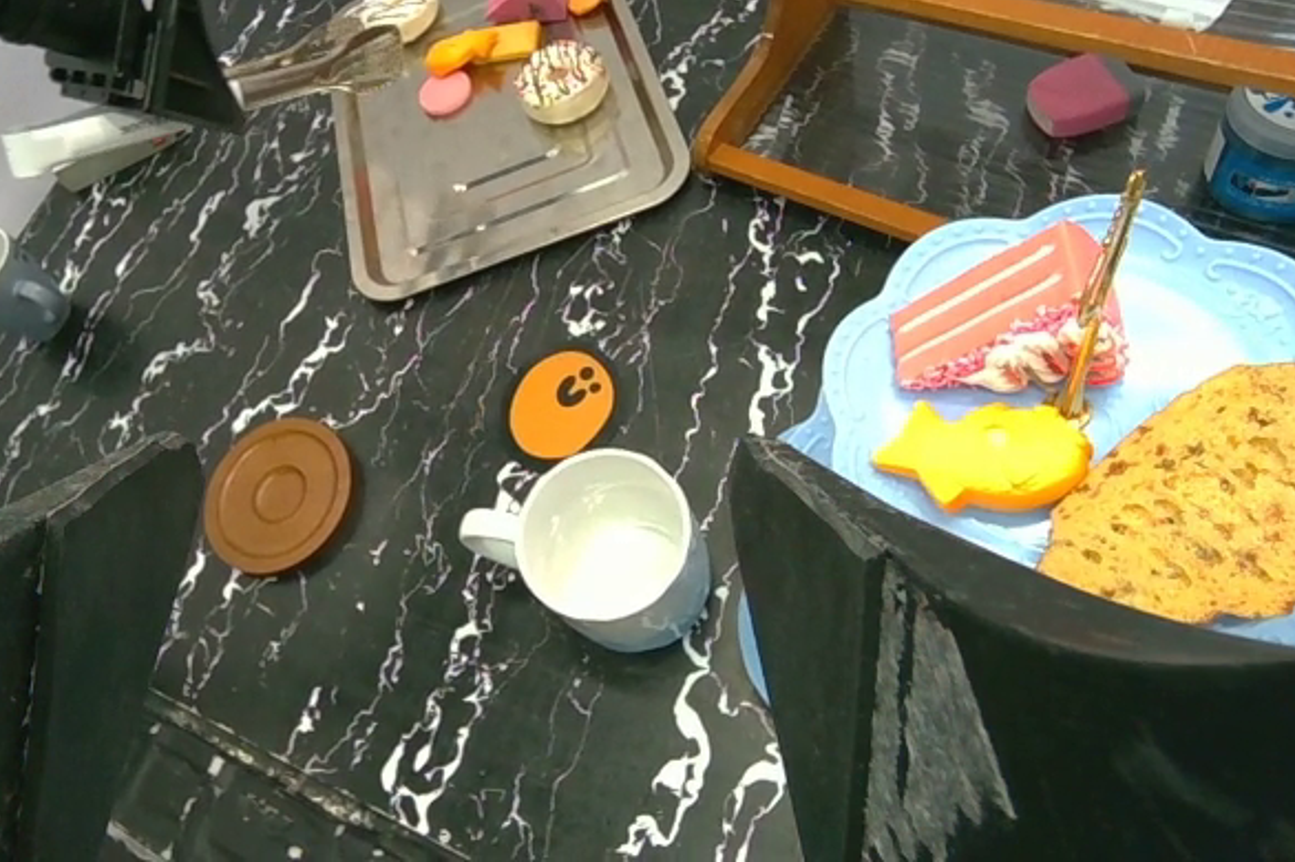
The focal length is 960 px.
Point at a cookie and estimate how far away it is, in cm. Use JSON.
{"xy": [1238, 491], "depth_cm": 26.2}
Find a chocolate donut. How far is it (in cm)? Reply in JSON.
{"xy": [560, 78], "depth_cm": 71.8}
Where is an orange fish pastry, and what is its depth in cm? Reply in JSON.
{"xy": [984, 458], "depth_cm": 30.2}
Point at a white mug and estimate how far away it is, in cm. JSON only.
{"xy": [608, 553], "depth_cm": 51.1}
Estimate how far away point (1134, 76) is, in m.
0.552
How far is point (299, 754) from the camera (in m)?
0.556
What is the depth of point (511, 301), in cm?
66.6
